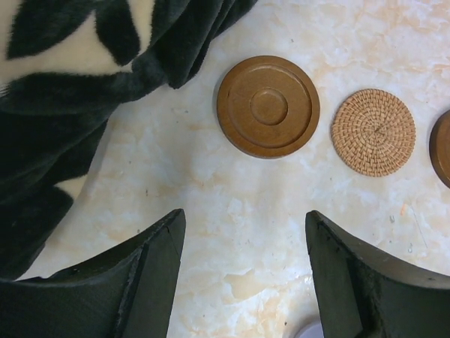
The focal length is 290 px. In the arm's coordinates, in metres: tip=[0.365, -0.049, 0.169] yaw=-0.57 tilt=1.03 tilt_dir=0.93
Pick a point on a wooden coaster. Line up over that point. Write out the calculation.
Wooden coaster: pixel (267, 101)
Where the gripper would land: (229, 222)
Error right in the picture ~ 0.038 m
Error up in the picture ~ 0.126 m
Picture right, in the arm's axes = (cos(yaw), sin(yaw)) = (cos(-0.57), sin(-0.57)) = (0.842, -0.540)
Picture up, in the arm's axes = (-sin(yaw), cos(yaw)) = (0.540, 0.842)
Move = error right * picture right + error up * picture up = 0.038 * (0.842, -0.540) + 0.126 * (0.540, 0.842) = (0.100, 0.086) m
Goal = tip + move = (0.365, -0.049) + (0.100, 0.086) = (0.465, 0.037) m
Distance to move = sqrt(0.100**2 + 0.086**2) = 0.132 m
Already lined up (within 0.02 m)? 0.132 >= 0.02, so no
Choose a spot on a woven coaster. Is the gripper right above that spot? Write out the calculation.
Woven coaster: pixel (373, 125)
Where the gripper would land: (229, 222)
Error right in the picture ~ 0.159 m
Error up in the picture ~ 0.106 m
Picture right, in the arm's axes = (cos(yaw), sin(yaw)) = (cos(-0.57), sin(-0.57)) = (0.842, -0.540)
Picture up, in the arm's axes = (-sin(yaw), cos(yaw)) = (0.540, 0.842)
Move = error right * picture right + error up * picture up = 0.159 * (0.842, -0.540) + 0.106 * (0.540, 0.842) = (0.191, 0.003) m
Goal = tip + move = (0.365, -0.049) + (0.191, 0.003) = (0.556, -0.046) m
Distance to move = sqrt(0.191**2 + 0.003**2) = 0.191 m
Lined up (within 0.02 m)? 0.191 >= 0.02, so no
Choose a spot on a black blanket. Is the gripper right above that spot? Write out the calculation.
Black blanket: pixel (79, 58)
Where the gripper would land: (229, 222)
Error right in the picture ~ -0.088 m
Error up in the picture ~ 0.082 m
Picture right, in the arm's axes = (cos(yaw), sin(yaw)) = (cos(-0.57), sin(-0.57)) = (0.842, -0.540)
Picture up, in the arm's axes = (-sin(yaw), cos(yaw)) = (0.540, 0.842)
Move = error right * picture right + error up * picture up = -0.088 * (0.842, -0.540) + 0.082 * (0.540, 0.842) = (-0.030, 0.117) m
Goal = tip + move = (0.365, -0.049) + (-0.030, 0.117) = (0.335, 0.068) m
Distance to move = sqrt((-0.030)**2 + 0.117**2) = 0.121 m
Lined up (within 0.02 m)? 0.121 >= 0.02, so no
